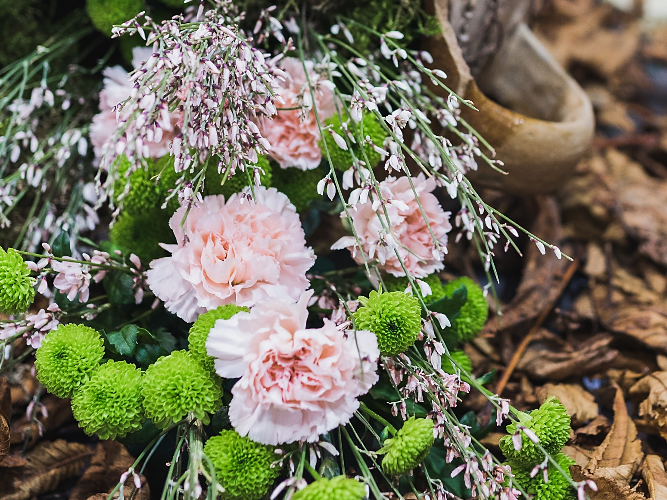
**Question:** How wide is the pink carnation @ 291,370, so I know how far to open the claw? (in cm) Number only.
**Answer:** 6.2

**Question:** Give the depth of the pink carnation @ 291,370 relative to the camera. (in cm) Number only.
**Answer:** 52.7

